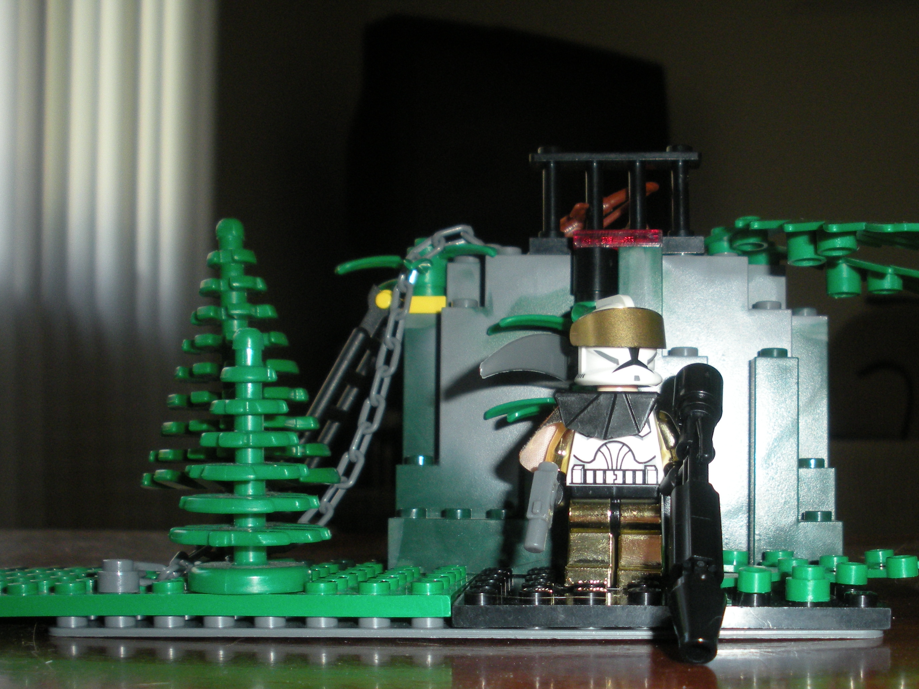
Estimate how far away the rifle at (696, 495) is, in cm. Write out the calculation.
Edges: (690, 364), (692, 661)
Actual size ≈ 4.4 cm
Apparent size = √((692 - 690)² + (661 - 364)²) = 297 px
Focal length ≈ 1230 px
Distance from the camera = focal length × actual size / apparent size = 1230 × 4.4 / 297 = 18.2 cm
